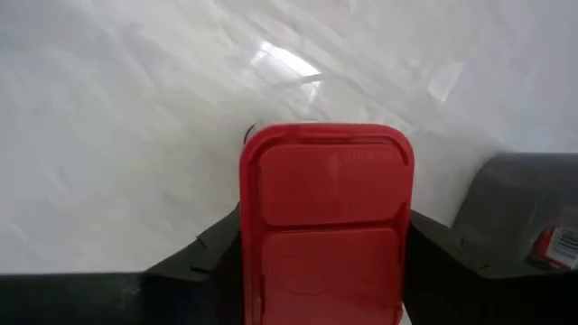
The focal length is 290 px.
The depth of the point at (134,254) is 6.2 inches.
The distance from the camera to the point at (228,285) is 2.7 inches.
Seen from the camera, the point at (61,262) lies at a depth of 6.1 inches.
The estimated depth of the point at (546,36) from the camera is 6.0 inches.
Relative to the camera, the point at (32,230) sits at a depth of 5.9 inches.
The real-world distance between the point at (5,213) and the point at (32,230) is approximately 0.6 inches.
